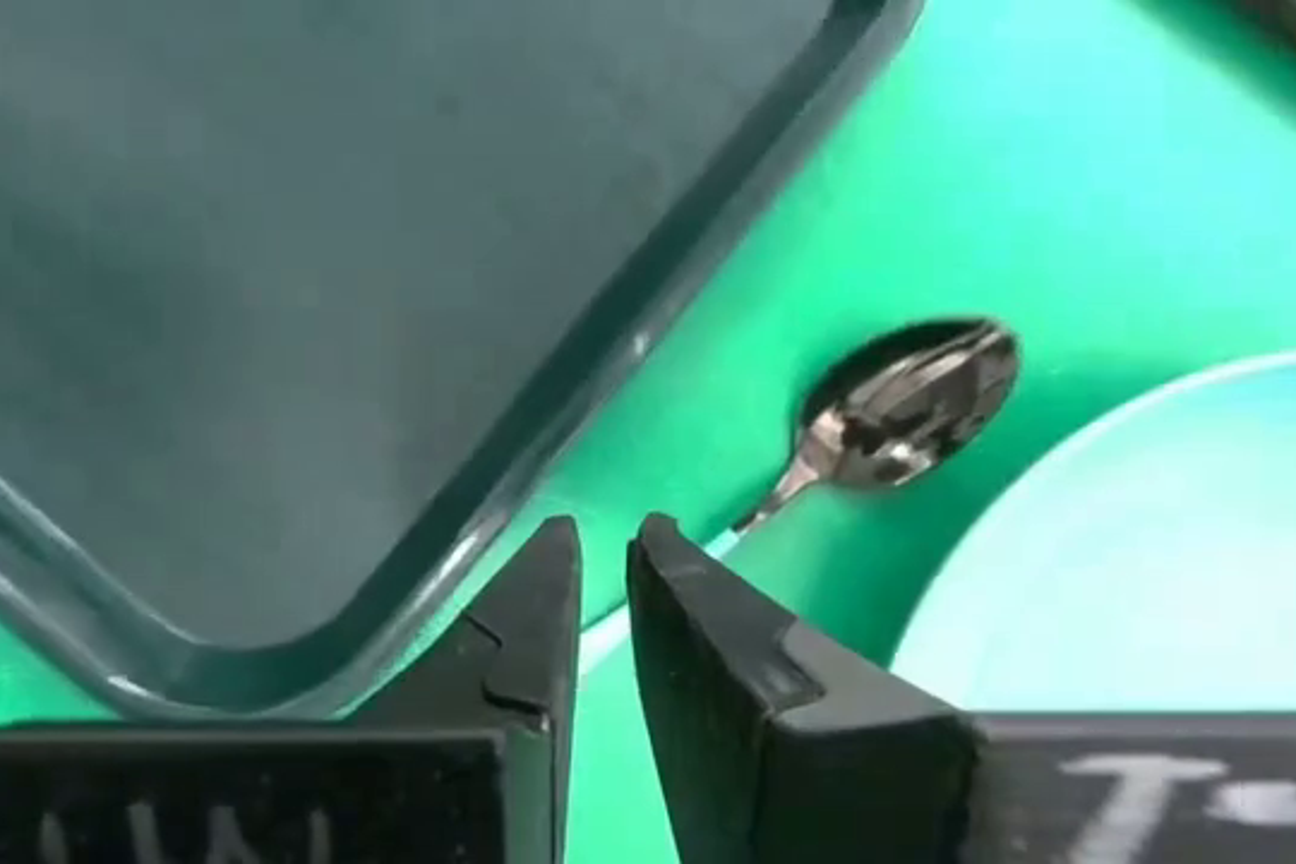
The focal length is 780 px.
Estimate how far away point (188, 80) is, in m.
0.250
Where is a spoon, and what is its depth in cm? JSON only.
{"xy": [910, 394], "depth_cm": 22.1}
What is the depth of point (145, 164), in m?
0.251
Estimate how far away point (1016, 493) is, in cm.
19.9
